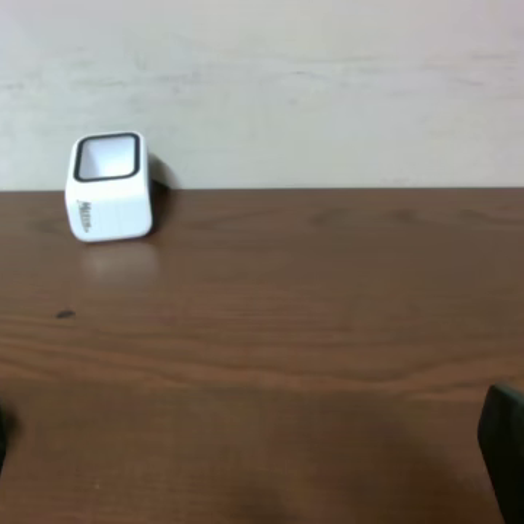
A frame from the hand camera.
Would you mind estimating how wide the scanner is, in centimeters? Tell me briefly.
I'd estimate 9.1 cm.

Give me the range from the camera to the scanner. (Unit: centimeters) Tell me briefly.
About 49.1 cm.

